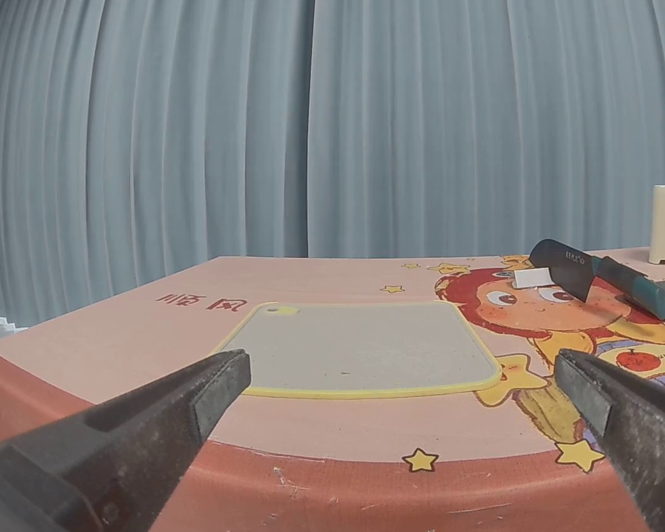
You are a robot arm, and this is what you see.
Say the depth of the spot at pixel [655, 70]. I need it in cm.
80 centimetres.

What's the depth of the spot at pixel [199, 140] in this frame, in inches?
50 inches.

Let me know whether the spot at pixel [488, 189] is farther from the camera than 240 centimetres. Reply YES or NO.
NO.

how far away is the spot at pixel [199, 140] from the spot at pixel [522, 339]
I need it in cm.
136 centimetres.

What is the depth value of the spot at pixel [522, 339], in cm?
29 centimetres.

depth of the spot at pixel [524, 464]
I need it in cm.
15 centimetres.

